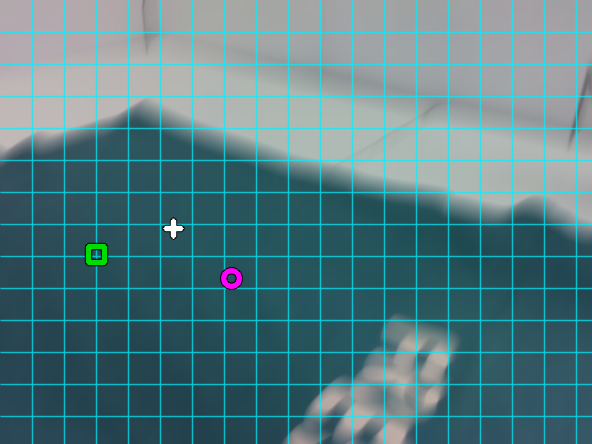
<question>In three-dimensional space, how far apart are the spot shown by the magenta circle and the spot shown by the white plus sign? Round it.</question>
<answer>About 9cm apart.</answer>
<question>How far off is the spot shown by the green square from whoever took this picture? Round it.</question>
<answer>It's roughly 45cm from the lens.</answer>
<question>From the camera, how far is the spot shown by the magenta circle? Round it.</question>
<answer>I'd say 43cm.</answer>
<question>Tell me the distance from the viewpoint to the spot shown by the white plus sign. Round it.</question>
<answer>The camera is 49cm from the spot shown by the white plus sign.</answer>
